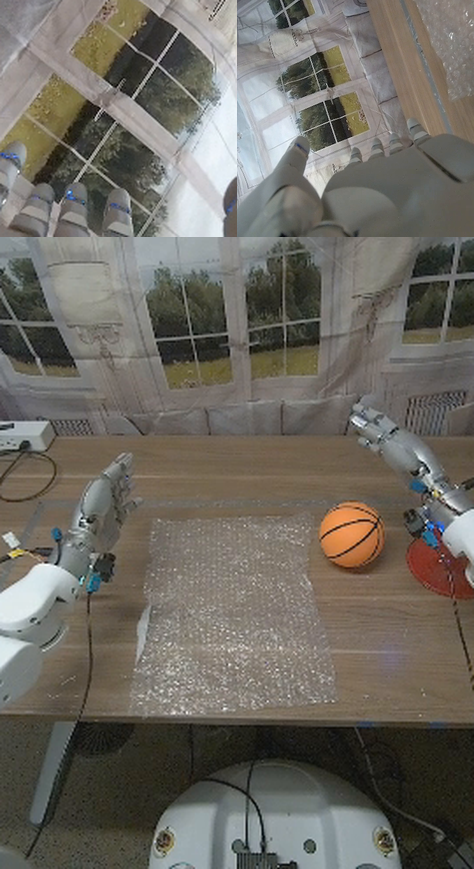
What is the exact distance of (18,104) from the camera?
1.647ft

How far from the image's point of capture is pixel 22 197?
0.466 meters

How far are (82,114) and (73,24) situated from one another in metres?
0.142

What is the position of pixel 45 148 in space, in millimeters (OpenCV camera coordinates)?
(-114, 44, 496)

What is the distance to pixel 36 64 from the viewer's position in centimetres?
52.7

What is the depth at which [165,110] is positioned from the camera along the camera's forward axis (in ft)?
1.820

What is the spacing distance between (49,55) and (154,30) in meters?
0.183

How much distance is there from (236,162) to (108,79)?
0.946ft

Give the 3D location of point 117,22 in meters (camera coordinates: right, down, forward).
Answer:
(-0.004, -0.143, 0.577)

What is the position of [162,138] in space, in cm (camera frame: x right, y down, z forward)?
(6.9, 3.2, 54.3)

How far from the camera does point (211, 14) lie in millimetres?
634

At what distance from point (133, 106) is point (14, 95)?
0.619ft

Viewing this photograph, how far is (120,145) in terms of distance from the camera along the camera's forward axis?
52.3 centimetres

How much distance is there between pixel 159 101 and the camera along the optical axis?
0.555 metres

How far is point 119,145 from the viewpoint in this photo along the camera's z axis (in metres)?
0.523

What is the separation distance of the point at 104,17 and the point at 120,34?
39 millimetres

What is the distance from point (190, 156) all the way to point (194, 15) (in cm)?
23.1

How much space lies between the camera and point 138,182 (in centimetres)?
51.8
